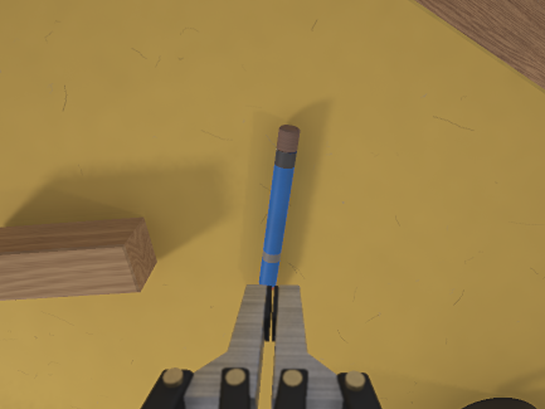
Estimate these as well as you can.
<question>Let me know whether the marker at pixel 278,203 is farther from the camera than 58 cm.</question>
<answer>Nope</answer>
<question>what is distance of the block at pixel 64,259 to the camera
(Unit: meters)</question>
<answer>0.241 m</answer>
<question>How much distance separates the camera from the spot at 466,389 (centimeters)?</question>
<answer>32.4 cm</answer>
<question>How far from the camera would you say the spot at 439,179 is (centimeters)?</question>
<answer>23.9 cm</answer>
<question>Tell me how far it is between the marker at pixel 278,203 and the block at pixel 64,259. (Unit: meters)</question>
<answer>0.133 m</answer>
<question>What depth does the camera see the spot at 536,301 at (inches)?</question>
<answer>10.9 in</answer>
